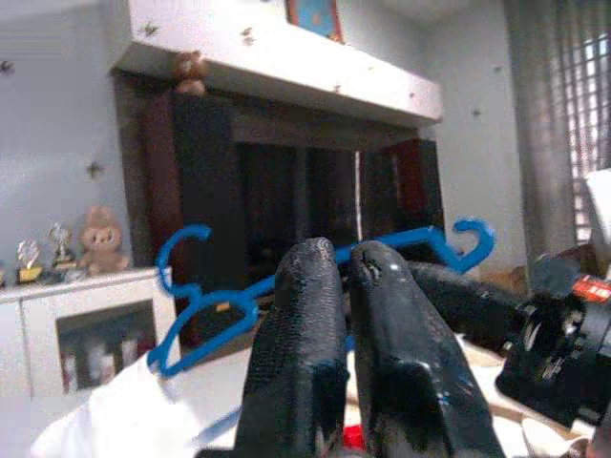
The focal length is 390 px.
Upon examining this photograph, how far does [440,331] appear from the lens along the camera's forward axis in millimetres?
66

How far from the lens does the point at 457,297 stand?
0.195 m

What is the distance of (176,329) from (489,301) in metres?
0.235

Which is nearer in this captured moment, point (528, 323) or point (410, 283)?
point (410, 283)

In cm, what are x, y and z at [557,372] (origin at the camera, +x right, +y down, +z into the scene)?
(10.3, 5.9, 16.0)

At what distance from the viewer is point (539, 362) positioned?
164 millimetres

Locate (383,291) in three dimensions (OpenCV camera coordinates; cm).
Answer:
(1.4, 1.2, 7.3)

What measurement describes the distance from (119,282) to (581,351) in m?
1.097

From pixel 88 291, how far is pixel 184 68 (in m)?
0.795

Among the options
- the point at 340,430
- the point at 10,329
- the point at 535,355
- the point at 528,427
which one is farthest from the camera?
the point at 10,329

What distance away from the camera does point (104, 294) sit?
1021mm

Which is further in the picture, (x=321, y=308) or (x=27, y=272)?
(x=27, y=272)

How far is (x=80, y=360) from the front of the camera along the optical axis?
3.296ft

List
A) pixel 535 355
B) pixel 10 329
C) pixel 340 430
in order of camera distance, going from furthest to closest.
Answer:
pixel 10 329, pixel 535 355, pixel 340 430

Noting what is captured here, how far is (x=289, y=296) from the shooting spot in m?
0.072

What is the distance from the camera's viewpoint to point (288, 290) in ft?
0.241

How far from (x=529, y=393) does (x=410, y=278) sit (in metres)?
0.128

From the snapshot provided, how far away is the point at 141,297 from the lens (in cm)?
108.3

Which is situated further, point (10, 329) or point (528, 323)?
point (10, 329)

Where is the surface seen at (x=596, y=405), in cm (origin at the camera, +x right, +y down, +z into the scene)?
(11.3, 6.9, 15.3)

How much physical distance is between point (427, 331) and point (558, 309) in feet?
0.452

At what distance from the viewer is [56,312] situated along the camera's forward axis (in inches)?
37.41

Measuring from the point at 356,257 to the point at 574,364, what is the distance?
0.420ft
